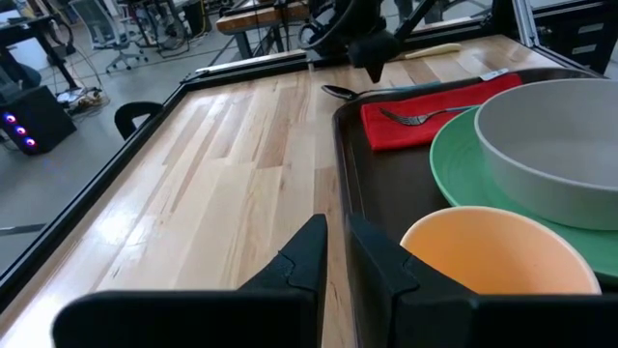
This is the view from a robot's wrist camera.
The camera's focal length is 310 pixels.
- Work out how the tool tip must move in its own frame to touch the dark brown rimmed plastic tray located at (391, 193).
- Right by 7.7 cm, down by 7.9 cm, forward by 21.9 cm
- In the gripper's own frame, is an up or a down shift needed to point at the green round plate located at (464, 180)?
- Down
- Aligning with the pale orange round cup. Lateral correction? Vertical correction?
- Right by 9.3 cm, down by 4.7 cm
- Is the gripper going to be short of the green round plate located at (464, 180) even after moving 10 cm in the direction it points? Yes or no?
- Yes
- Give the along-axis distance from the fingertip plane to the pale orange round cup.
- 6.5 cm
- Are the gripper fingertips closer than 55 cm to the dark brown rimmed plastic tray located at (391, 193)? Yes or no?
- Yes
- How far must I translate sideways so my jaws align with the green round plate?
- Right by 14.4 cm
